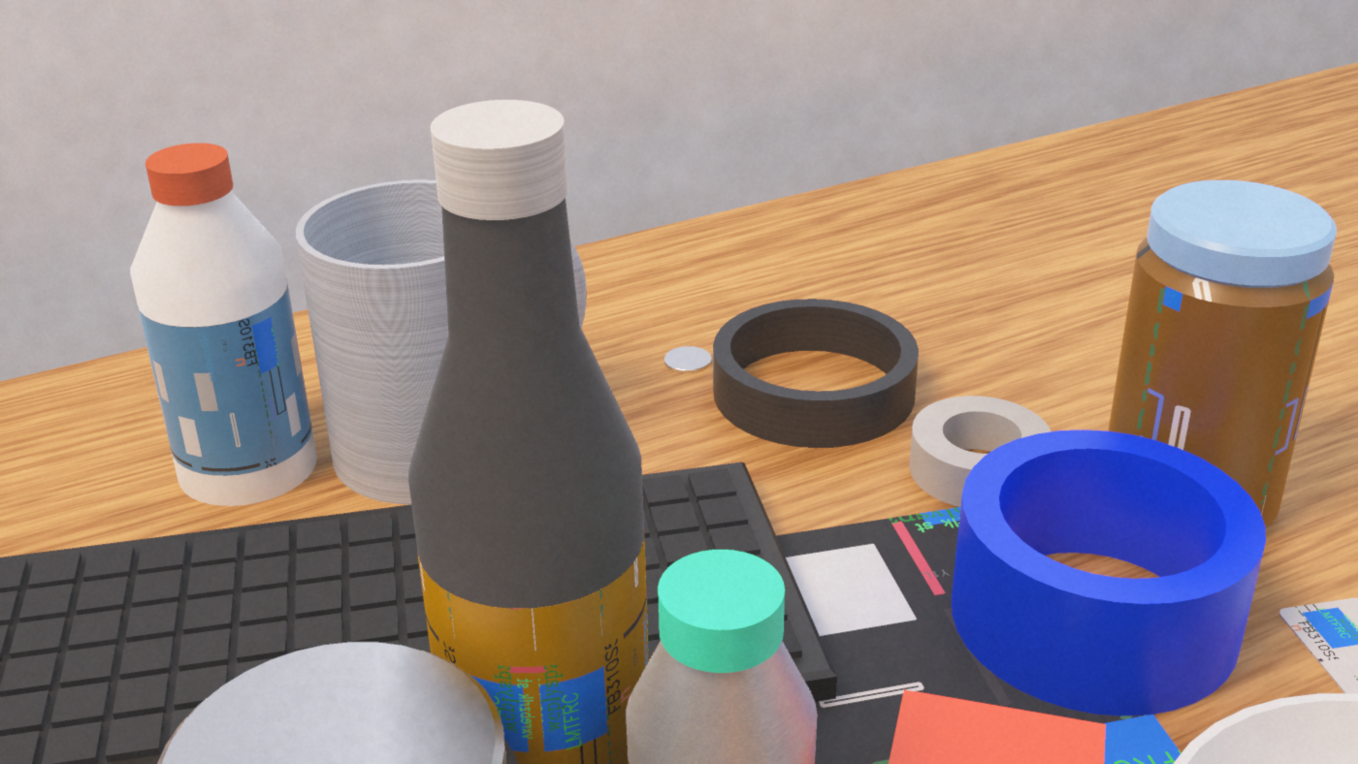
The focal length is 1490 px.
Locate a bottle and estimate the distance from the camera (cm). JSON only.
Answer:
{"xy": [527, 456], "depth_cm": 35.5}

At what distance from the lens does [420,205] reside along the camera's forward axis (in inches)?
24.61

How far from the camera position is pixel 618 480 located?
0.370 m

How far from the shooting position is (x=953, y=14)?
1008mm

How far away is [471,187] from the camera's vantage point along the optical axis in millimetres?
329

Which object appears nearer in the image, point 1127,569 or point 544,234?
point 544,234

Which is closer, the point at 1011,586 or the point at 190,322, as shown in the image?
the point at 1011,586

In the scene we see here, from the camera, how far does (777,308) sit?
2.285 ft

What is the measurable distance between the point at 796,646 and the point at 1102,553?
0.463ft

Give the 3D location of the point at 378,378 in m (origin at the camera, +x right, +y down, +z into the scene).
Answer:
(-0.116, -0.001, 0.578)

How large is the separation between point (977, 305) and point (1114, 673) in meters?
0.291

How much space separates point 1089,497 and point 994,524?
0.068 meters

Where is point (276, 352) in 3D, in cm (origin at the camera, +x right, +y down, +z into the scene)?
(-15.9, -1.2, 58.9)

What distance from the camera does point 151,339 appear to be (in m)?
0.578

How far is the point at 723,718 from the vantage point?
351 mm

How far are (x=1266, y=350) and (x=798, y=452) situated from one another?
7.70 inches

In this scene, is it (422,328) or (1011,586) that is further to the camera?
(422,328)

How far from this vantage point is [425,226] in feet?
2.067
